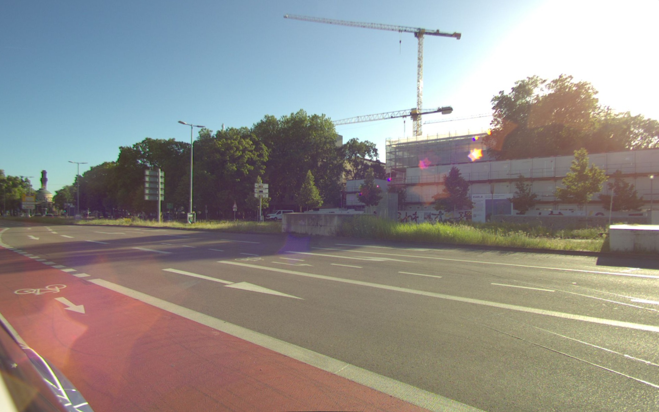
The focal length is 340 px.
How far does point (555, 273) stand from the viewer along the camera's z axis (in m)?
7.16

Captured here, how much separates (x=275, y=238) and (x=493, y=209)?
3640cm

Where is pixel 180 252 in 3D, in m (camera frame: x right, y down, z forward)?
(-5.21, 1.68, 12.36)

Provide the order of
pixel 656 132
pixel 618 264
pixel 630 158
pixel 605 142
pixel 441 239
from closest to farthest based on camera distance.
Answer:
pixel 618 264
pixel 441 239
pixel 630 158
pixel 605 142
pixel 656 132

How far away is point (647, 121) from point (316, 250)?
64845 mm

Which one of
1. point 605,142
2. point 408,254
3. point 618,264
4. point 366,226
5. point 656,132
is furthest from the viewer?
point 656,132

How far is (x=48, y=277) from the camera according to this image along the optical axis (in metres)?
7.88

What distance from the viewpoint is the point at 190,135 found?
2906 cm

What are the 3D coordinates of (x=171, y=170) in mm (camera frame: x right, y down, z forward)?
(-35663, -7708, 79597)

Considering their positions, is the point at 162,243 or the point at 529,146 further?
the point at 529,146

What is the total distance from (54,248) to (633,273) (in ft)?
63.6

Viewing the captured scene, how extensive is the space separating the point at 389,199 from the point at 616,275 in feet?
125

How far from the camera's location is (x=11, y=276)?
8.09m

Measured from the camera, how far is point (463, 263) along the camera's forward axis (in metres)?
8.91

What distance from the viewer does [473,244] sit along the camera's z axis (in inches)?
477

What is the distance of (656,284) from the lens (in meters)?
6.22

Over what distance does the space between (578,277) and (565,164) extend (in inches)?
1670

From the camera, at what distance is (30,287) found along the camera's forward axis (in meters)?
6.83

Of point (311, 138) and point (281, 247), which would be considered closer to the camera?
point (281, 247)

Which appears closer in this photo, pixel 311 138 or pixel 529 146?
pixel 529 146

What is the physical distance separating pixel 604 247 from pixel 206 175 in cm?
5608

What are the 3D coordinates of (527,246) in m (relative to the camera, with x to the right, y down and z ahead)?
(6.68, 1.33, 11.26)

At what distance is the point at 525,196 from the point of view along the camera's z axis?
40692mm
